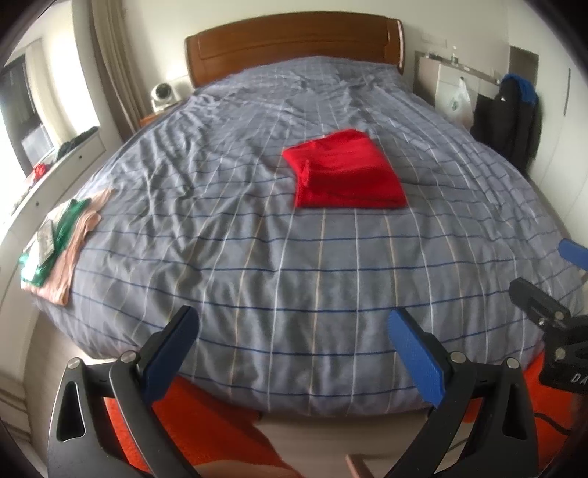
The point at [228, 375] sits 202 millimeters from the camera.
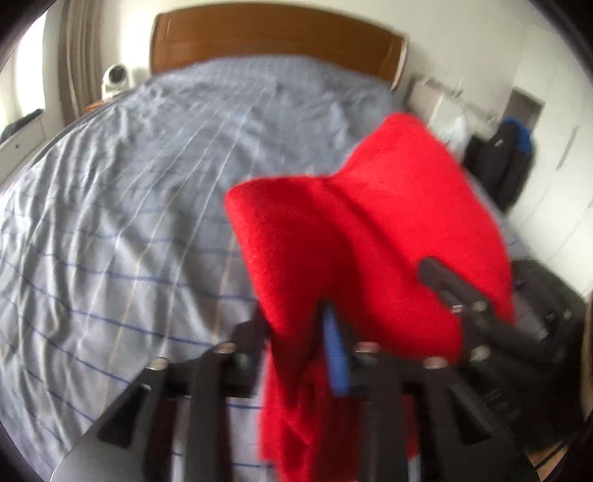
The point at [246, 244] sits 112 millimeters from the camera.
